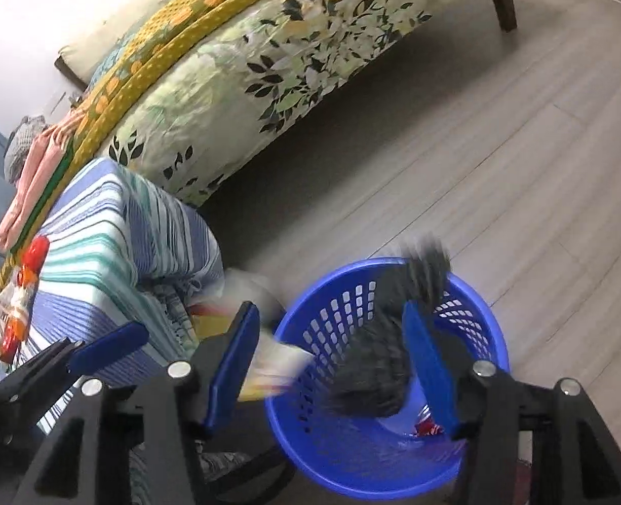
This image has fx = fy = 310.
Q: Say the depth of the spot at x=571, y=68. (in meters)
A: 0.511m
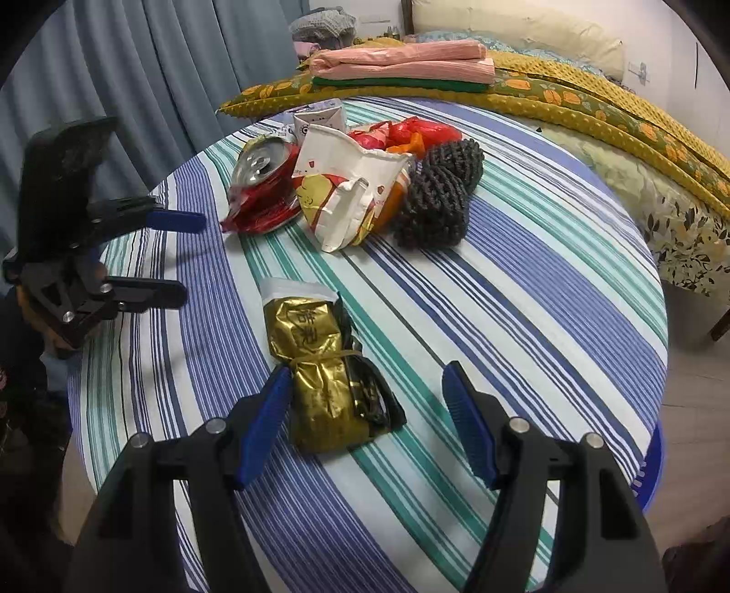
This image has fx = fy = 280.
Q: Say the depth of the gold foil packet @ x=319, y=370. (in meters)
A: 0.116m
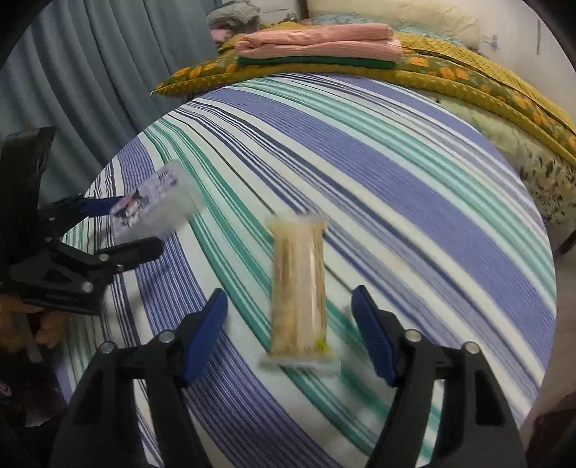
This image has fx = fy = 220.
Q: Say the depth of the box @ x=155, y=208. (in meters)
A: 0.156m
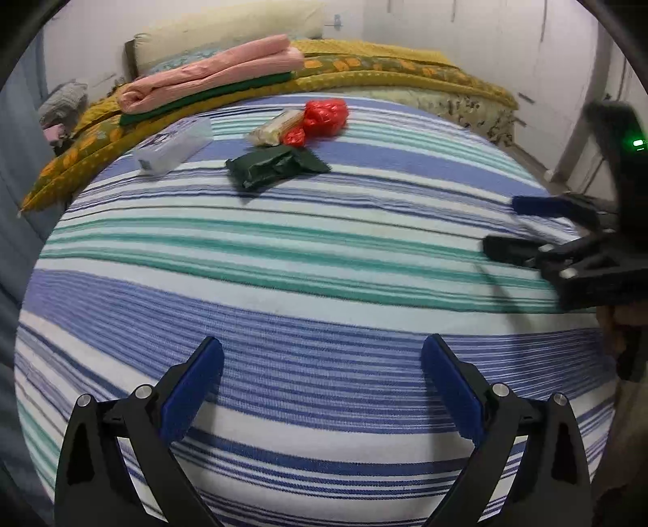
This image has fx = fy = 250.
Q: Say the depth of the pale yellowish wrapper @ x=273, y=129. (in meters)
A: 0.222m
